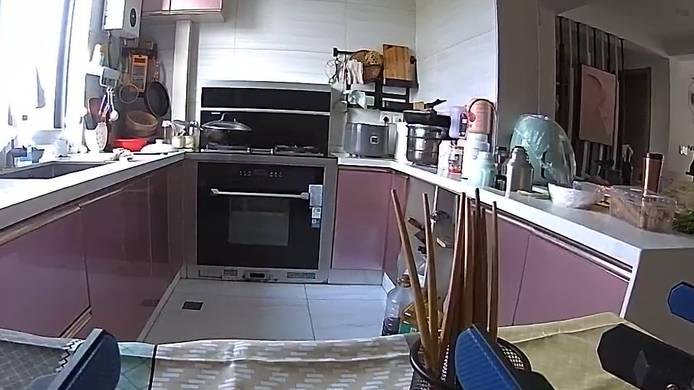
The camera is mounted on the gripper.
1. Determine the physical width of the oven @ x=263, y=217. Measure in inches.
about 32.6 in
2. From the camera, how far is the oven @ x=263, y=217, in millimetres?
about 2545 mm
